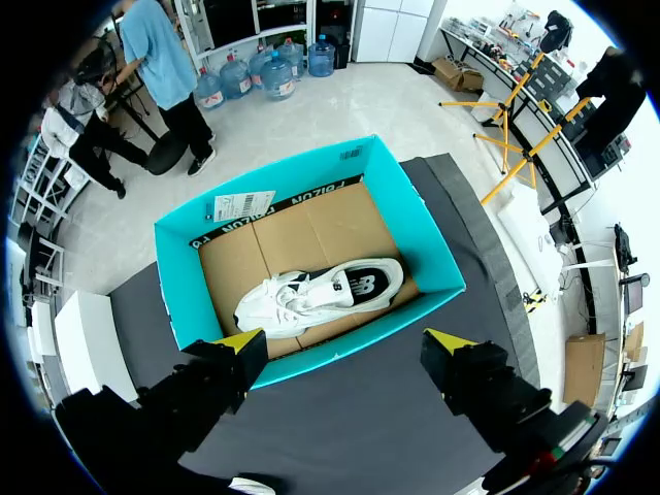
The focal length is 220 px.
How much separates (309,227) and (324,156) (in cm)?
15.2

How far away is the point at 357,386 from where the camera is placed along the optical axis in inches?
14.19

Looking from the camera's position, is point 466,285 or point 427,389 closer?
point 427,389

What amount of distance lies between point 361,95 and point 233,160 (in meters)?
1.29

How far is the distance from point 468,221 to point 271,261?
46.7 centimetres

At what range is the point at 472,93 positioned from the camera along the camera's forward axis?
1.92 metres

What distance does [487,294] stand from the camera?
43.1cm

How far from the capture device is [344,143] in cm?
31.3

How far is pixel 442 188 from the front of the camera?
1.623ft

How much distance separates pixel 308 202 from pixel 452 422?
60.3 centimetres

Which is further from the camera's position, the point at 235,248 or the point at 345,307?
the point at 235,248

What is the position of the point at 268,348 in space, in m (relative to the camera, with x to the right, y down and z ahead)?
(-0.143, 0.175, 0.359)

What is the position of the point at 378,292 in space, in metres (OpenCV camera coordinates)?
(0.055, 0.064, 0.354)

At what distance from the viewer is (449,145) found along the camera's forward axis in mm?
1551

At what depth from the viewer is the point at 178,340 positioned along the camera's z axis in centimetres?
21.5

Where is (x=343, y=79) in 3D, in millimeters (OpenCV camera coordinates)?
(-17, -1776, 1690)

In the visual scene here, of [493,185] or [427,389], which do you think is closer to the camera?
[427,389]

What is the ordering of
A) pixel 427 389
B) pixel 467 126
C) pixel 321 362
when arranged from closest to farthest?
pixel 321 362 → pixel 427 389 → pixel 467 126

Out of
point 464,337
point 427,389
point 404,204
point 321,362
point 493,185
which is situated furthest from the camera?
point 493,185

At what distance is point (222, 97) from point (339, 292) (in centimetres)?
224.7

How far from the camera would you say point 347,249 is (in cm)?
42.3

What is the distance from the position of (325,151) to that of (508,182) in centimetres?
204.3

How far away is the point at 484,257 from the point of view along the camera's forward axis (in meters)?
0.46
